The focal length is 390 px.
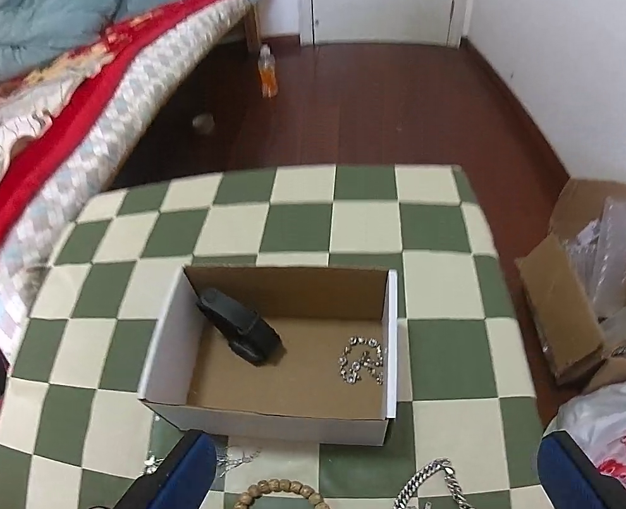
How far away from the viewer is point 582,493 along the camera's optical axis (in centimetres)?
6.1

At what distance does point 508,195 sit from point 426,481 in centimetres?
107.7

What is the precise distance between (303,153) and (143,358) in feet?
3.50

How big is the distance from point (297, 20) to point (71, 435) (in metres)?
2.33

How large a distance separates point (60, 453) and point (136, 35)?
1250mm

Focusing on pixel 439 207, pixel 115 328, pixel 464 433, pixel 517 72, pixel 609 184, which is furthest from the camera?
pixel 517 72

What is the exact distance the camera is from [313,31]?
207.3 centimetres

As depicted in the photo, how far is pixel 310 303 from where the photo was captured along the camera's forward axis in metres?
0.34

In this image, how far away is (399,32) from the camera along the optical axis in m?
2.04

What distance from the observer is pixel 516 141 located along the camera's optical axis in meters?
1.32

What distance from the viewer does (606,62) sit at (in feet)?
2.51

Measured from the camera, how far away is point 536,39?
45.99 inches

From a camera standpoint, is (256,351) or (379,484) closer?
(379,484)

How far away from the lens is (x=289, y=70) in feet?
6.03

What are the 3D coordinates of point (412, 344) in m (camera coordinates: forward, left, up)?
(0.328, -0.087, -0.079)

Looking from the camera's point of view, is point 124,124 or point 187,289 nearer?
point 187,289

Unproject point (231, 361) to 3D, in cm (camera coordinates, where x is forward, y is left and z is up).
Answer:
(33.4, 7.4, -9.2)

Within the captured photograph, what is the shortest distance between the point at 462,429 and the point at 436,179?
317 mm

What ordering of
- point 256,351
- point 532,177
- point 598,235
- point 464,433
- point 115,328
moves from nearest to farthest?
1. point 464,433
2. point 256,351
3. point 115,328
4. point 598,235
5. point 532,177

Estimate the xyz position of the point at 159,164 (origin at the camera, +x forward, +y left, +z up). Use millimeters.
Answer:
(1373, 583, 353)

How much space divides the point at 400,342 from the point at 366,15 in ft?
7.31

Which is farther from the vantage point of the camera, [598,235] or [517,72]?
[517,72]

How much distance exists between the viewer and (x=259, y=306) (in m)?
0.35
